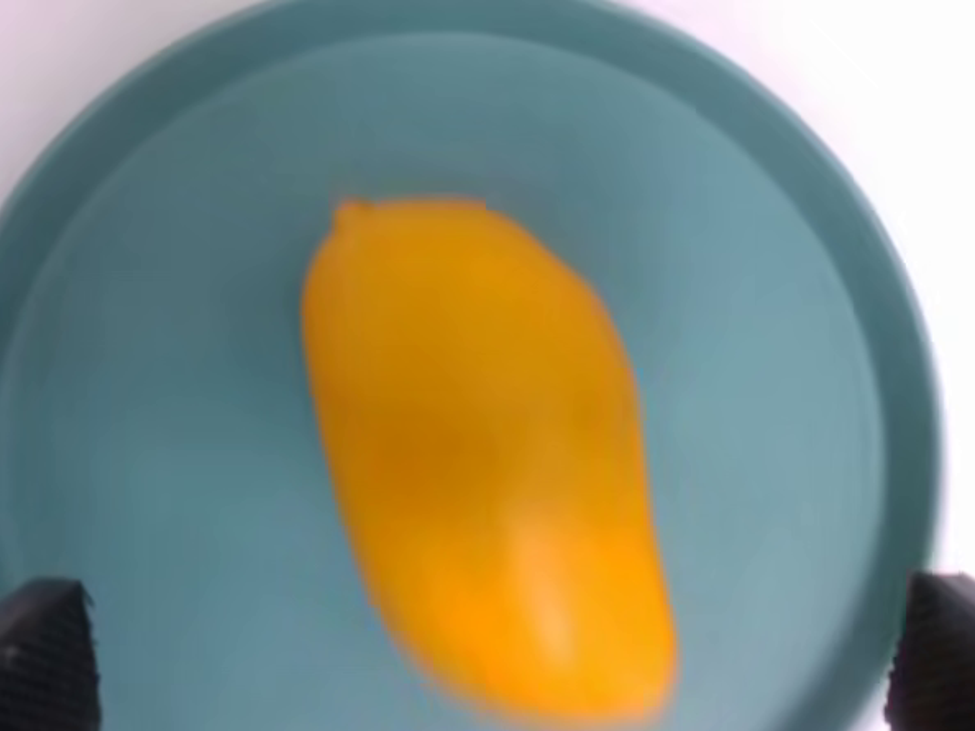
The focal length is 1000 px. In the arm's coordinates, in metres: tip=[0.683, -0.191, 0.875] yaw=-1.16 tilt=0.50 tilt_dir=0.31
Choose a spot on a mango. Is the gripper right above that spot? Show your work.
Mango: pixel (483, 455)
Spot straight below the gripper: (470, 593)
Error right in the image ≈ 0.002 m
Error up in the image ≈ 0.025 m
Image right, in the arm's axes = (cos(yaw), sin(yaw)) = (cos(-1.16), sin(-1.16)) = (0.399, -0.917)
Image up, in the arm's axes = (-sin(yaw), cos(yaw)) = (0.917, 0.399)
Move = error right × image right + error up × image up = 0.002 × (0.399, -0.917) + 0.025 × (0.917, 0.399) = (0.024, 0.008) m
New position = tip + move = (0.683, -0.191) + (0.024, 0.008) = (0.707, -0.183) m
Distance to move = √(0.024² + 0.008²) = 0.025 m
Lined up (within 0.02 m)? 0.025 ≥ 0.02, so no
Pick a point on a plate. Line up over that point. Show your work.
Plate: pixel (782, 329)
Spot straight below the gripper: (470, 593)
Error right in the image ≈ 0.080 m
Error up in the image ≈ 0.059 m
Image right, in the arm's axes = (cos(yaw), sin(yaw)) = (cos(-1.16), sin(-1.16)) = (0.399, -0.917)
Image up, in the arm's axes = (-sin(yaw), cos(yaw)) = (0.917, 0.399)
Move = error right × image right + error up × image up = 0.080 × (0.399, -0.917) + 0.059 × (0.917, 0.399) = (0.086, -0.050) m
New position = tip + move = (0.683, -0.191) + (0.086, -0.050) = (0.769, -0.241) m
Distance to move = √(0.086² + (-0.050)²) = 0.099 m
Lined up to begin with (within 0.02 m)? 0.099 ≥ 0.02, so no
